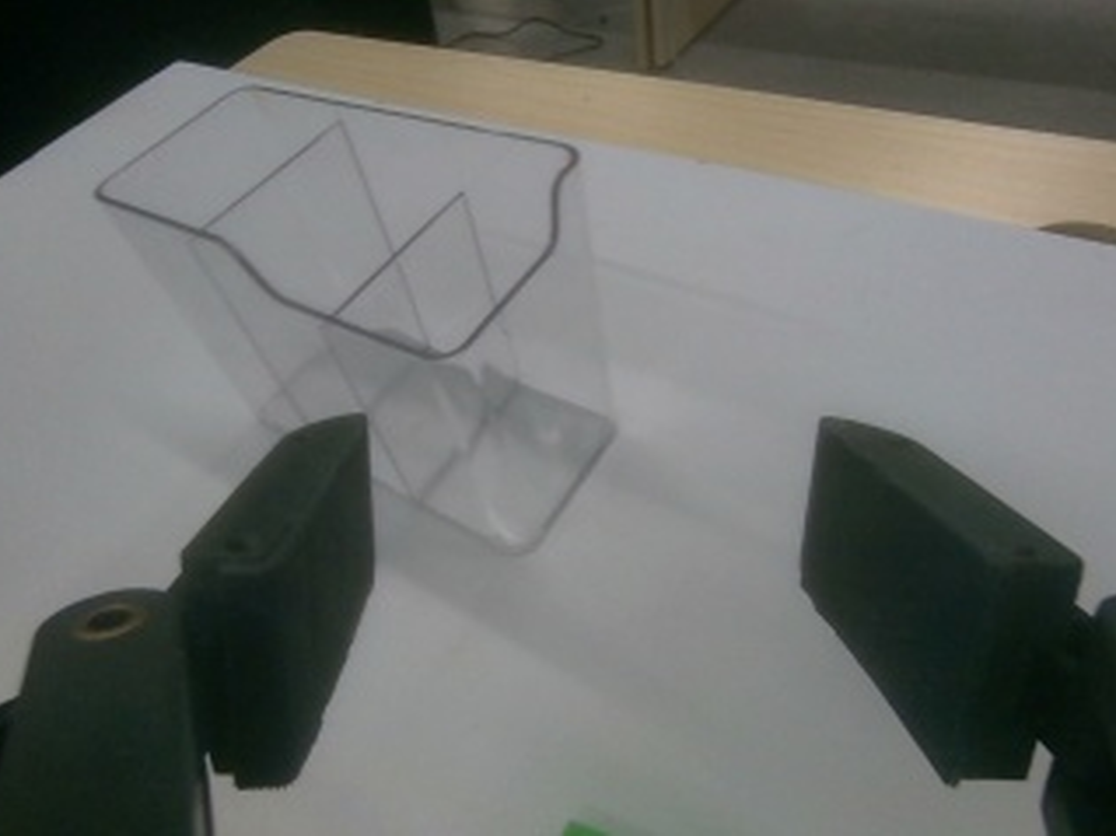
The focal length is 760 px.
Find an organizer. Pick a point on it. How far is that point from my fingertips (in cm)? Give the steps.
Where the fingertips would meet: at (580, 460), depth ≈ 11.2 cm
Organizer: at (358, 236), depth ≈ 23.3 cm
Forward = object depth - fingertip depth = 23.3 - 11.2 = 12.1 cm
Right of the fingertips ≈ -5.8 cm
Down from the fingertips ≈ -6.2 cm
Total distance = sqrt(forward^2 + right^2 + down^2) = sqrt(12.1^2 + (-5.8)^2 + (-6.2)^2) = 14.8 cm
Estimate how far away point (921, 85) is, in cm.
154.0
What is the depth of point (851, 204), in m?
0.303
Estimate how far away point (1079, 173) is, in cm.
32.3
